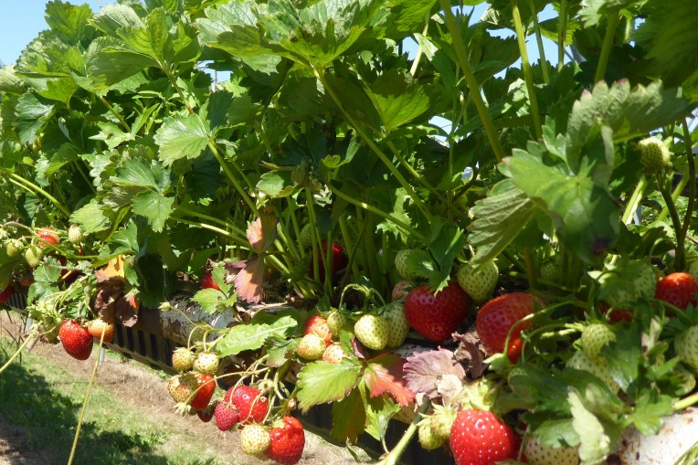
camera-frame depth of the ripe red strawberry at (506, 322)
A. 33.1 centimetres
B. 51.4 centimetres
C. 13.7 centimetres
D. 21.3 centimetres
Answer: B
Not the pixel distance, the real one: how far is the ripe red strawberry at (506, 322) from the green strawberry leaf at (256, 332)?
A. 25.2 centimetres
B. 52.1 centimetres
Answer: A
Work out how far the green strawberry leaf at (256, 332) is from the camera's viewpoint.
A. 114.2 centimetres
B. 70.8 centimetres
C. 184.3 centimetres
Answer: B
